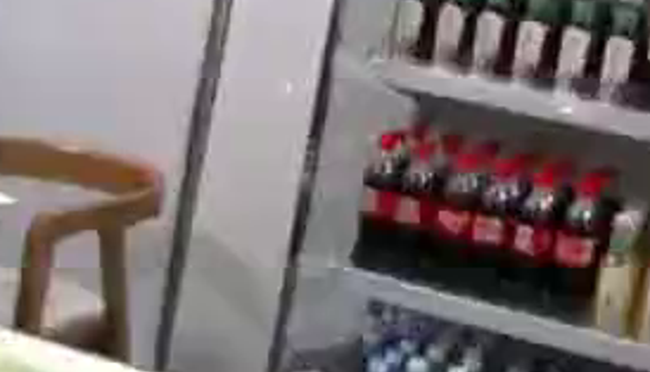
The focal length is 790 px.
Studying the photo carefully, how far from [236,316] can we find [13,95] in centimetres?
90.4

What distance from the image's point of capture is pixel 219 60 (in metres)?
2.14

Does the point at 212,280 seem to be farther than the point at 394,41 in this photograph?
Yes

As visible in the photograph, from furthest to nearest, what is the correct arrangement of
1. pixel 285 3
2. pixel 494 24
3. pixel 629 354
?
1. pixel 285 3
2. pixel 494 24
3. pixel 629 354

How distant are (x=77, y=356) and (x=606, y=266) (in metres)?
0.82

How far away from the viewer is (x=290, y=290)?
1296mm

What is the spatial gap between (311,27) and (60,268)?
98.2cm

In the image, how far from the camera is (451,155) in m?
1.38

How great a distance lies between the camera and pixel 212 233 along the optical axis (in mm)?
2168

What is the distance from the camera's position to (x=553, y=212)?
1243mm

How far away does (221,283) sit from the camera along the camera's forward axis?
2.16 meters

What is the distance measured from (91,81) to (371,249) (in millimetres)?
1218

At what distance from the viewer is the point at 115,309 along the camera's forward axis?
5.536 feet

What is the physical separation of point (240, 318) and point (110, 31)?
84.7 cm

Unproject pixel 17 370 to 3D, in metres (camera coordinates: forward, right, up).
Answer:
(0.625, -0.214, -0.133)

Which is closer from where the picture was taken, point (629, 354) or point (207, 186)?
point (629, 354)

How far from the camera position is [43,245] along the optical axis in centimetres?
145.5

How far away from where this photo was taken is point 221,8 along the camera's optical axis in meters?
2.13

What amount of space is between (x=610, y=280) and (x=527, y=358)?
0.33 meters

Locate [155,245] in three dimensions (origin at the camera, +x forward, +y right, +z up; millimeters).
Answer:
(2228, -431, -157)

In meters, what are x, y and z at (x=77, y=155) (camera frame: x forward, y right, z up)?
(1.947, -0.543, 0.070)

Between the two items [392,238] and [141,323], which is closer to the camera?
[392,238]

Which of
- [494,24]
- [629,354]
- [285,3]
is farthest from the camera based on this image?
[285,3]
